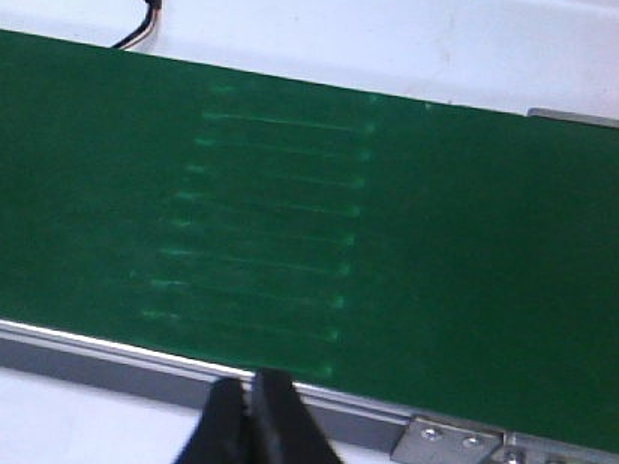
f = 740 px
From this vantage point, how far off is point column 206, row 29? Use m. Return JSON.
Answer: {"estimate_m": 0.456}
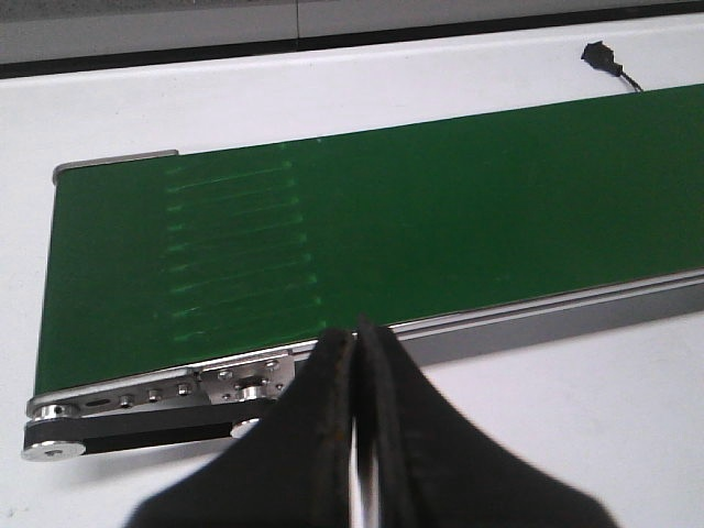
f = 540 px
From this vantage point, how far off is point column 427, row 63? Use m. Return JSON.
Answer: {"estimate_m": 0.529}
